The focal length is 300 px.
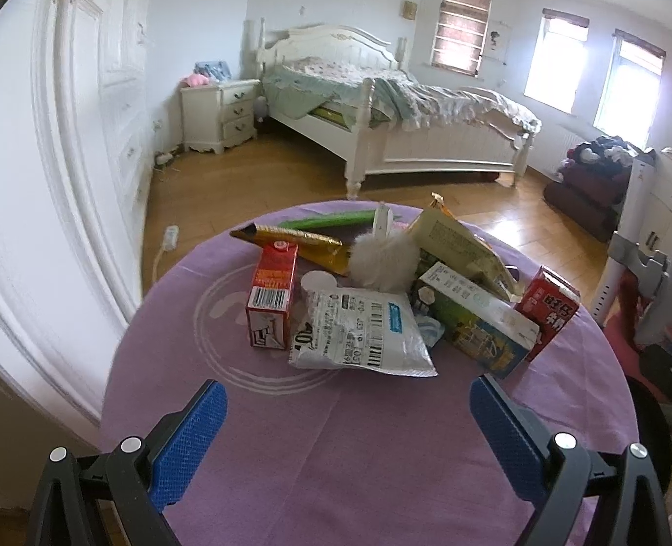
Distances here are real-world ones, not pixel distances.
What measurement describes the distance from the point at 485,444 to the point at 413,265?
170 millimetres

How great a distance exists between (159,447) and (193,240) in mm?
1396

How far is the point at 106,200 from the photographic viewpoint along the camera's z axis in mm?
659

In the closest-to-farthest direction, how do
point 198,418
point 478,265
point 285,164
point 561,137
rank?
point 198,418 < point 478,265 < point 285,164 < point 561,137

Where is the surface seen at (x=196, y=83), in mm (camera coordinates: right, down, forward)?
(-1172, -1602, 1962)

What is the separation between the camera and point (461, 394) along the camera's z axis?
21.6 cm

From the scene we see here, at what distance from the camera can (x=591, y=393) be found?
0.212m

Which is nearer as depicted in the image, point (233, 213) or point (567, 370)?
point (567, 370)

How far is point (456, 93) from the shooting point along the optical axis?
1561mm

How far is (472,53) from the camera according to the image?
2940 mm

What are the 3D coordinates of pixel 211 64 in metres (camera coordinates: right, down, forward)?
(-1.153, -1.936, 2.103)

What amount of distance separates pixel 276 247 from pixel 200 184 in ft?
5.939

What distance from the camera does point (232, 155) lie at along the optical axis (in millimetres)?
2192

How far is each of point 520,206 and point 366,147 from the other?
4.660 feet

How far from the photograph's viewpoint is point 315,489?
0.154 m

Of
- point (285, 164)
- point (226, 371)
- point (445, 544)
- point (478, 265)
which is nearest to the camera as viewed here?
point (445, 544)

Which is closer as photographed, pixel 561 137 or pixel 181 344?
pixel 181 344

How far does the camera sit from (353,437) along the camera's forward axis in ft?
0.606

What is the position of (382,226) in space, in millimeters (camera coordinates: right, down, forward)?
(42, -43, 270)

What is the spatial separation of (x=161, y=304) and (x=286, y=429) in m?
0.170

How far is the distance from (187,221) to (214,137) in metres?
1.169

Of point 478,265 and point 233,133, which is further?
point 233,133

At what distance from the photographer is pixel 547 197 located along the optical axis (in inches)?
90.73
